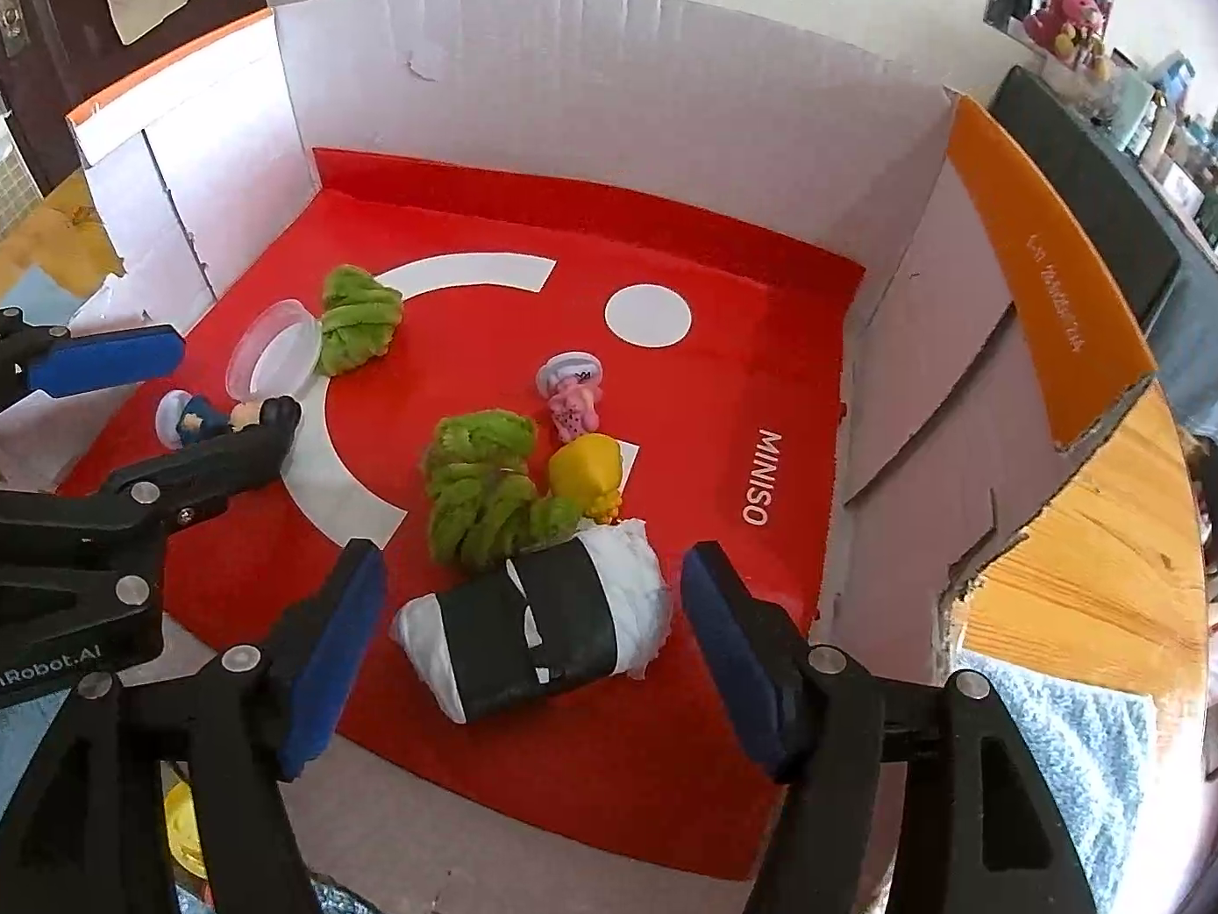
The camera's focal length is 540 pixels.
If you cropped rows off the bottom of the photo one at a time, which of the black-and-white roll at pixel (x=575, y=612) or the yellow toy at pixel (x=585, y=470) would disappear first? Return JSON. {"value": "the black-and-white roll"}
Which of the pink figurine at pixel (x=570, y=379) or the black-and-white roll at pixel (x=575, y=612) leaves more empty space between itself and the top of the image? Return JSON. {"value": "the black-and-white roll"}
